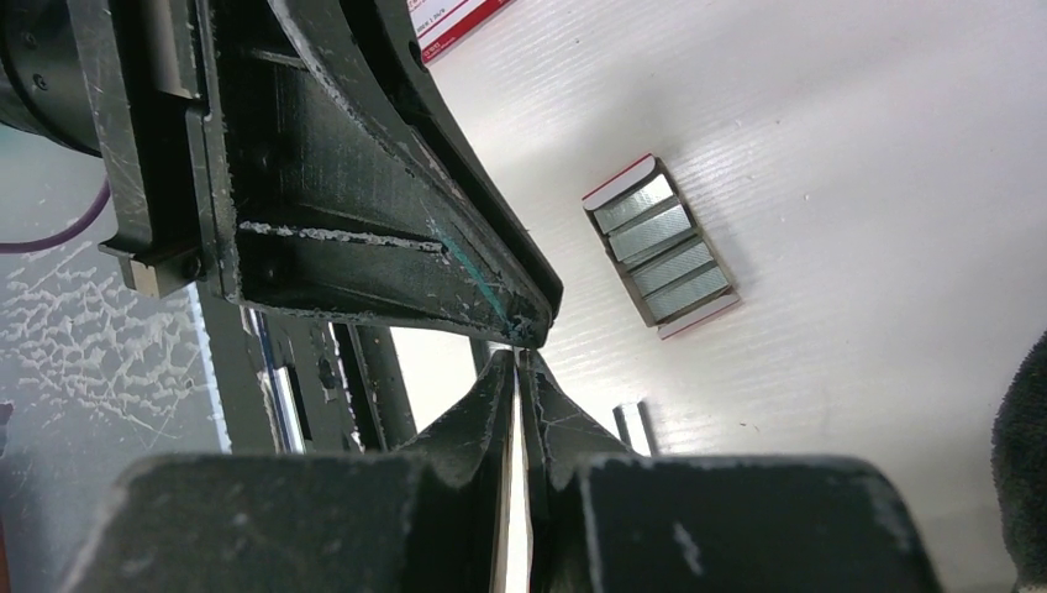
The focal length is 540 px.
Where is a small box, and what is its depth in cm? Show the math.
Pixel: (674, 274)
Opposite edges: (614, 177), (700, 320)
Size in the image = sqrt((700 - 614)**2 + (320 - 177)**2) = 167 px
True size ~ 7.5 cm
Distance = focal length * true size / size in the image = 540 * 7.5 / 167 = 24.3 cm
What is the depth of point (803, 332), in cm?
22.2
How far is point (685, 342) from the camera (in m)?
0.243
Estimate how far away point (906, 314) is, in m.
0.207
